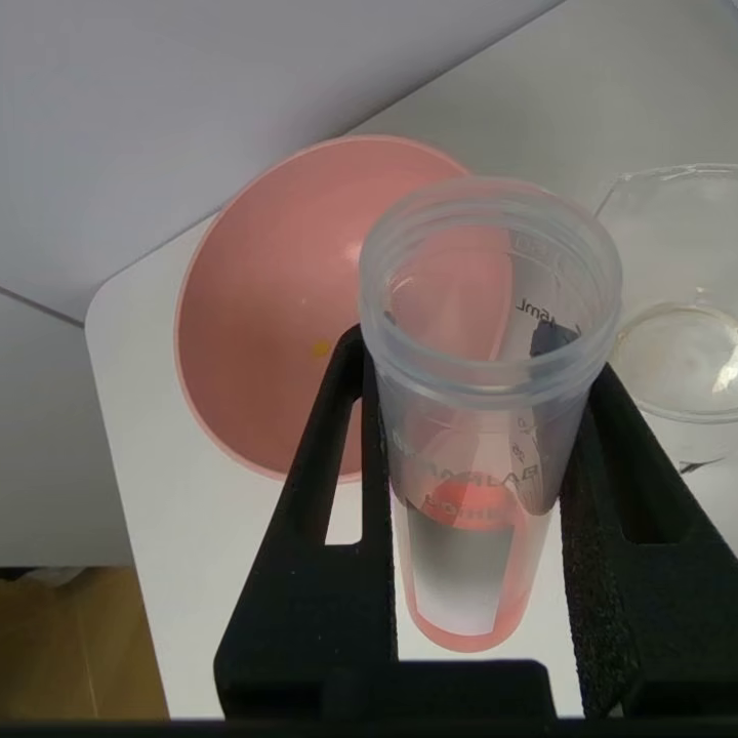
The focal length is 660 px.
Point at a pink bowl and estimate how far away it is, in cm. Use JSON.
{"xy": [269, 293], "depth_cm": 32.3}
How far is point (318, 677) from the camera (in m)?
0.064
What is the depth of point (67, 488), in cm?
64.6
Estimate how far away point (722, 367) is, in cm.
28.2
